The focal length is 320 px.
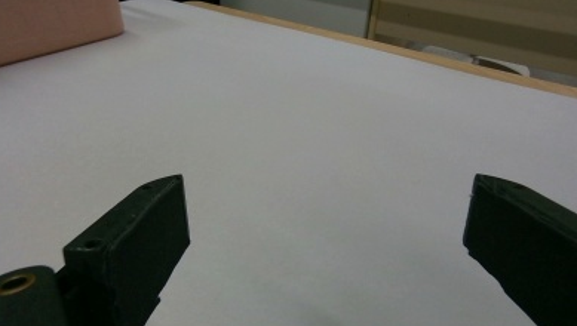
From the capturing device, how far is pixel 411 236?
17.8 centimetres

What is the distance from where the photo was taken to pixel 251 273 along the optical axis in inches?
6.26

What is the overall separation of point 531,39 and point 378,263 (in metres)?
1.349

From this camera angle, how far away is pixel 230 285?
0.154 meters

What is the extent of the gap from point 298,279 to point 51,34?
0.395m

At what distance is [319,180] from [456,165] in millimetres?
101

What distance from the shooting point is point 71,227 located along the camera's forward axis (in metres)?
0.181

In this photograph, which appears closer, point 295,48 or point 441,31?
point 295,48

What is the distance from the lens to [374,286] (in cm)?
15.3

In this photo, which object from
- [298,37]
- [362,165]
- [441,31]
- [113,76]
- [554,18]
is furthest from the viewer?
[441,31]

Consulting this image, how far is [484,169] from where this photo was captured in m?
0.225

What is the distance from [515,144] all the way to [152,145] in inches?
11.12

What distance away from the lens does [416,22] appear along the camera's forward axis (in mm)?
1315

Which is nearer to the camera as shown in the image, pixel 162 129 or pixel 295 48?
pixel 162 129

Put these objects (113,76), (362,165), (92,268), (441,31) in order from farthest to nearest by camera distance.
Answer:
(441,31) > (113,76) > (362,165) > (92,268)

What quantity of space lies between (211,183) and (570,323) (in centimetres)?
18.3

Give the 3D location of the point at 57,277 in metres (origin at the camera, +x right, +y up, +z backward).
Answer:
(-0.043, -0.022, -0.061)

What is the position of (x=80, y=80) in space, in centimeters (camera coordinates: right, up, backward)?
(-20.9, 8.3, -33.0)

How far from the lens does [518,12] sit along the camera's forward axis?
110.5 cm

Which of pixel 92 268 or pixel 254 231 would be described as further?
pixel 254 231

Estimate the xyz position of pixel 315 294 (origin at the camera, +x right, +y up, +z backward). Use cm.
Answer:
(1.3, -6.2, -15.1)

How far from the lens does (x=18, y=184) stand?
0.208 meters

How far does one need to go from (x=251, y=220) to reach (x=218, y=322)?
6.0cm
